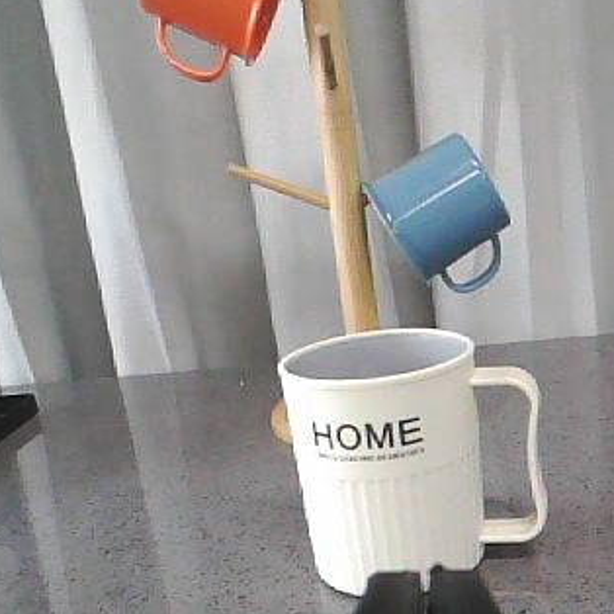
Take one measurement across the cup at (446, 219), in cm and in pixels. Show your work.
Physical size ≈ 6.7 cm
Edges: (401, 249), (495, 189)
Size in pixels = sqrt((495 - 401)^2 + (249 - 189)^2) = 112 px
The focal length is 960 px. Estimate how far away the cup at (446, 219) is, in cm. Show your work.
Depth = focal length * physical size / size in pixels = 960 * 6.7 / 112 = 57.4 cm
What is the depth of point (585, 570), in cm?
40.6
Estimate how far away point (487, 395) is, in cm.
63.6
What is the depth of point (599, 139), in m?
0.718
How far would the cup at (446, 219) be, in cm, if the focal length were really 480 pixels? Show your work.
Depth = focal length * physical size / size in pixels = 480 * 6.7 / 112 = 28.7 cm
